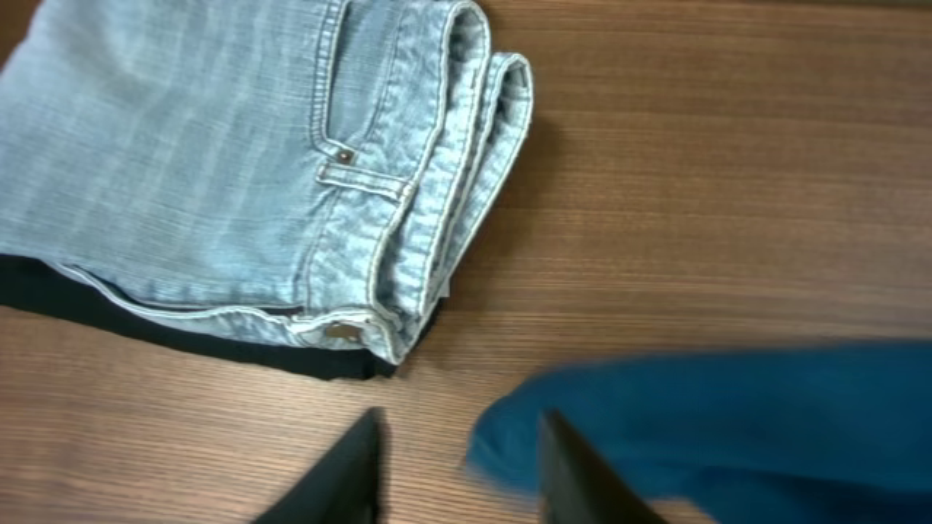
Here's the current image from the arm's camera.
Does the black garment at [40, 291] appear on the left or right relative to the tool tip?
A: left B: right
A
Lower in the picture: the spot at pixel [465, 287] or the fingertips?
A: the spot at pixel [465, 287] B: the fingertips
B
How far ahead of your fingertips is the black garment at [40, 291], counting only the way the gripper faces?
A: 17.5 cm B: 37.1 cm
A
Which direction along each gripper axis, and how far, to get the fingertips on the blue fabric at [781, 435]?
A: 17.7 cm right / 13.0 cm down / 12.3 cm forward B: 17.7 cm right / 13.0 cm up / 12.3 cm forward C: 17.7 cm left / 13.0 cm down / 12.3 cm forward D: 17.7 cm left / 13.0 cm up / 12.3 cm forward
A
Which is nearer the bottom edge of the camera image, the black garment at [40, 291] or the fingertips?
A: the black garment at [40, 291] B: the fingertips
B
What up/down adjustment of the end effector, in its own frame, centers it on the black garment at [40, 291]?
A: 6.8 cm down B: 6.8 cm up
A
